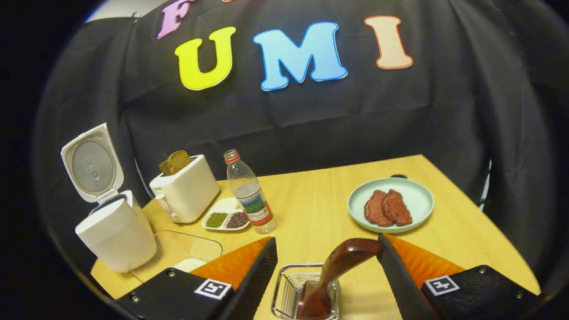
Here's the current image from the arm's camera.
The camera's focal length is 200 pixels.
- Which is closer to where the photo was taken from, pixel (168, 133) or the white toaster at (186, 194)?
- the white toaster at (186, 194)
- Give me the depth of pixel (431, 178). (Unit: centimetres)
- approximately 42.7 cm
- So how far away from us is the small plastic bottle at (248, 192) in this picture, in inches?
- approximately 15.6 in
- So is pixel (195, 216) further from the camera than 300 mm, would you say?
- yes
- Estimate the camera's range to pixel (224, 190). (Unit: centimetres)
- approximately 70.7 cm
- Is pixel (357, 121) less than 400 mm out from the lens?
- no
